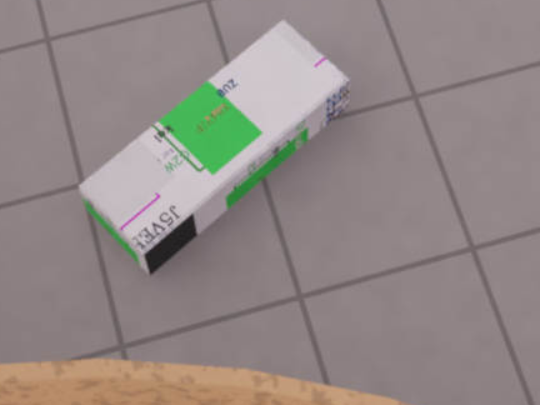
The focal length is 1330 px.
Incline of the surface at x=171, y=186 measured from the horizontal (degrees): 0 deg
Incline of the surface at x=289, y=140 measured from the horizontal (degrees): 90 deg
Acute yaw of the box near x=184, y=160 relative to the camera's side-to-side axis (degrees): 43 deg
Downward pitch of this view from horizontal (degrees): 66 deg
